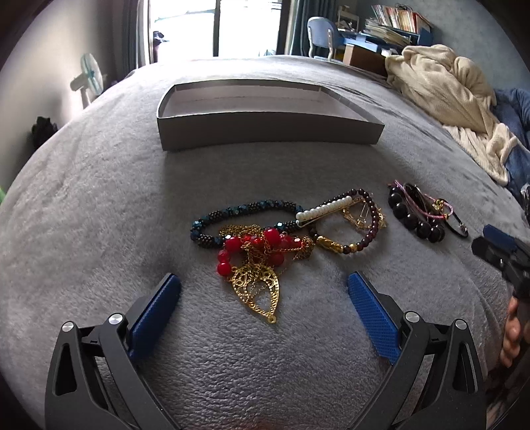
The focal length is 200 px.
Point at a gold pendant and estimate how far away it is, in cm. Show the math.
Pixel: (245, 278)
Opposite edges: (236, 269), (278, 301)
Apparent size = √((278 − 236)² + (301 − 269)²) = 53 px
Actual size ≈ 2.7 cm
Distance = focal length × actual size / apparent size = 200 × 2.7 / 53 = 10.2 cm
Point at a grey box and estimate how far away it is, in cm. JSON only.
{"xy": [238, 105], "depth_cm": 29.3}
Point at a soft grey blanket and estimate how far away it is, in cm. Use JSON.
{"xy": [98, 214], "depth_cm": 12.2}
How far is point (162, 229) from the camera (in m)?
0.12
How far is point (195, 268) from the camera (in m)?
0.11
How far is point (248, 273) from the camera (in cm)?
10.5
